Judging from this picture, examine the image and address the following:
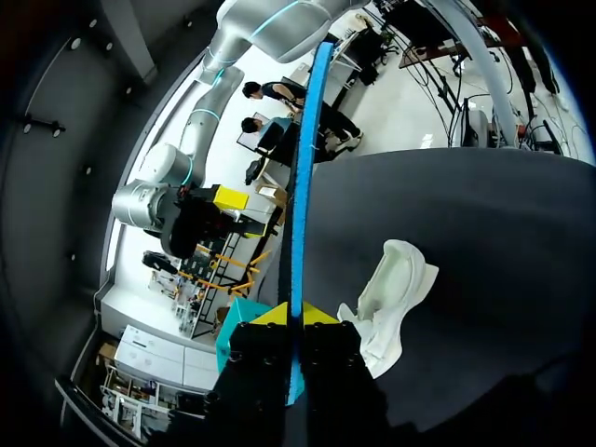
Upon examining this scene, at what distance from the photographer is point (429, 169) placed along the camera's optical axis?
380mm

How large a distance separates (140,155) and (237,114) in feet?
5.518

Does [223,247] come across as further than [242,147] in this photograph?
No

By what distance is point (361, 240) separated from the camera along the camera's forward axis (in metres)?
0.501

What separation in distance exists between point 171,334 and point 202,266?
1.421 meters

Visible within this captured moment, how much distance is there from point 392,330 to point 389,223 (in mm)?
261

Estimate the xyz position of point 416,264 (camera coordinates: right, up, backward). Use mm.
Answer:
(191, -58, -267)

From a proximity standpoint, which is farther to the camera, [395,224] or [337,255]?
[337,255]

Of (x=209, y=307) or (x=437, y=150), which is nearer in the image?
(x=437, y=150)

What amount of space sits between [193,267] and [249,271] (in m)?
0.948

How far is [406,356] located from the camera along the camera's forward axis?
0.261m

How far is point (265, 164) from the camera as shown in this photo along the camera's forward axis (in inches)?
98.50

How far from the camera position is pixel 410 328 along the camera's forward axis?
28.6 centimetres

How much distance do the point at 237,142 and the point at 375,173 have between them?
277.6 centimetres

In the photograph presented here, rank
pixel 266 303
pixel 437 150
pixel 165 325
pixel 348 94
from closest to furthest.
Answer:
pixel 437 150
pixel 266 303
pixel 165 325
pixel 348 94

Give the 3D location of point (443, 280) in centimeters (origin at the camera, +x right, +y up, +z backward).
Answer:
(26.4, -9.4, -27.0)

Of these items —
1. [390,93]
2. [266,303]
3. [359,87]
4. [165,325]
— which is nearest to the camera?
[266,303]

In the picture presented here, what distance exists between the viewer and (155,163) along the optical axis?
0.331m

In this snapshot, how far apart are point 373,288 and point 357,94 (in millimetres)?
3756

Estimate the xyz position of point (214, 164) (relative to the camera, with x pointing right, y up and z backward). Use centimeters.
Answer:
(-127.6, 100.2, -278.0)

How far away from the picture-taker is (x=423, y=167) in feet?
1.311

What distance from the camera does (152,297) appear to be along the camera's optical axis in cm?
280.7

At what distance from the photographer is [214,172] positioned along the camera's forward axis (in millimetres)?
2810
